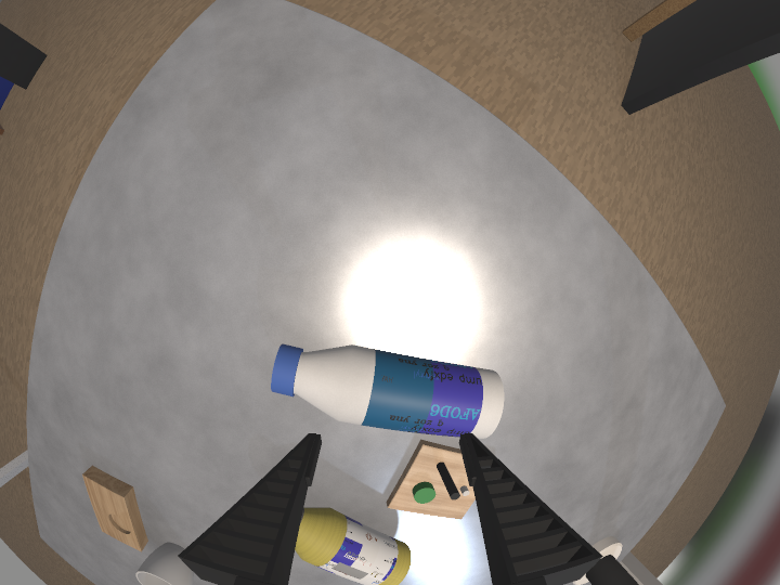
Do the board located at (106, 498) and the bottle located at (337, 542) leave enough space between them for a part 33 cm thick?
no
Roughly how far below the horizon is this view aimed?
81°
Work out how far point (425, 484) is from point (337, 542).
8 cm
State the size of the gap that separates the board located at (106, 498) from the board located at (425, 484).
25 cm
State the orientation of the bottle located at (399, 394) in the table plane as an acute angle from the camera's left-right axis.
13°
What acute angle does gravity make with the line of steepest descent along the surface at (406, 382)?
54°
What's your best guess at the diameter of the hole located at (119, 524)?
3 cm
